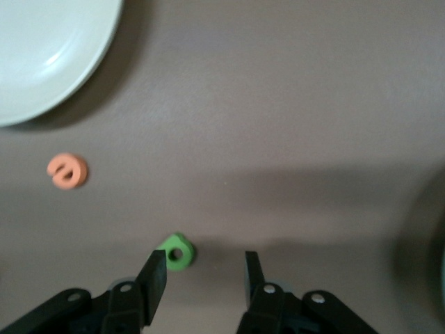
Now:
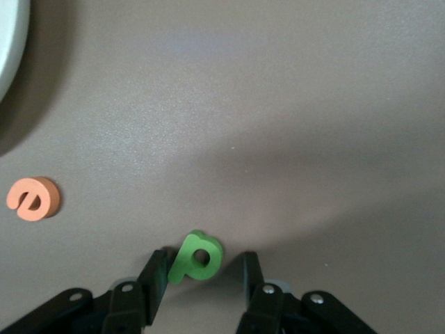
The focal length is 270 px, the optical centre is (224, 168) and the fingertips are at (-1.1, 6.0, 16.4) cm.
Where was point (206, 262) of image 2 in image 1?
[179, 258]
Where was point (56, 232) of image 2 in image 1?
[77, 203]
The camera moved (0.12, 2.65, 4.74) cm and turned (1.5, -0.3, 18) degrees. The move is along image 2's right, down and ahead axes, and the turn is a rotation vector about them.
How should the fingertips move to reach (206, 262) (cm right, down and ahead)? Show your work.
In image 1: (179, 258)
Lens distortion: small
With the camera's turn undone = (179, 258) rotated by (-1.5, 0.3, -18) degrees = (211, 275)
Shift in y = 275 - 262 = 13 px
Pixels from centre = 275 - 168 = 107 px
Depth = (focal length × move down - pixels from centre × move ahead) / shift = (270 × 2.65 - 107 × 4.74) / 13 = (715.5 - 507.18) / 13 = 208.32 / 13 = 16.0 cm
Right of the camera = (x - centre x) × depth / focal length = (206 - 224) × 16.0 / 270 = -1.1 cm
Down from the camera = (y - centre y) × depth / focal length = (262 - 168) × 16.0 / 270 = 5.6 cm
From the fingertips = (right, down, depth) - fingertips = (-1.1, 5.6, 16.0) - (-1.1, 6.0, 16.4) = (0.0, -0.4, -0.4) cm
Between the fingers? yes
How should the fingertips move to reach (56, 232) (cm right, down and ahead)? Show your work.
In image 1: (77, 203)
Lens distortion: small
With the camera's turn undone = (77, 203) rotated by (-1.5, 0.3, -18) degrees = (97, 254)
Shift in x = 97 - 56 = 41 px
Pixels from centre = 97 - 224 = -127 px
Depth = (focal length × move right - pixels from centre × move ahead) / shift = (270 × 0.12 - (-127) × 4.74) / 41 = (32.4 - (-601.98)) / 41 = 634.38 / 41 = 15.5 cm
Right of the camera = (x - centre x) × depth / focal length = (56 - 224) × 15.5 / 270 = -9.6 cm
Down from the camera = (y - centre y) × depth / focal length = (232 - 168) × 15.5 / 270 = 3.7 cm
From the fingertips = (right, down, depth) - fingertips = (-9.6, 3.7, 15.5) - (-1.1, 6.0, 16.4) = (-8.5, -2.3, -0.9) cm
Between the fingers? no
